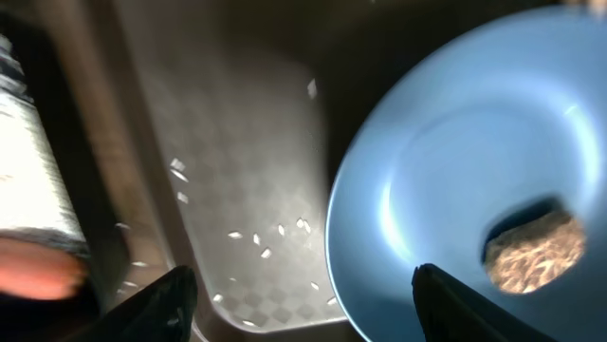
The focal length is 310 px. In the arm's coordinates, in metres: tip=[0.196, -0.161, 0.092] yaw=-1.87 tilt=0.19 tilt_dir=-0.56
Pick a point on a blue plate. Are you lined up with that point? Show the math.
Blue plate: at (481, 141)
Going straight down, the gripper lands at: (296, 184)
Offset right in the image ~ 0.108 m
Offset up in the image ~ 0.028 m
Image right, in the arm's axes = (cos(yaw), sin(yaw)) = (cos(-1.87), sin(-1.87)) = (-0.295, -0.956)
Image up, in the arm's axes = (-sin(yaw), cos(yaw)) = (0.956, -0.295)
Move = offset right * image right + offset up * image up = 0.108 * (-0.295, -0.956) + 0.028 * (0.956, -0.295) = (-0.005, -0.112) m
Target = tip + move = (0.196, -0.161) + (-0.005, -0.112) = (0.191, -0.273) m
Length of the move = sqrt((-0.005)**2 + (-0.112)**2) = 0.112 m
Lined up (within 0.02 m)? 0.112 >= 0.02, so no
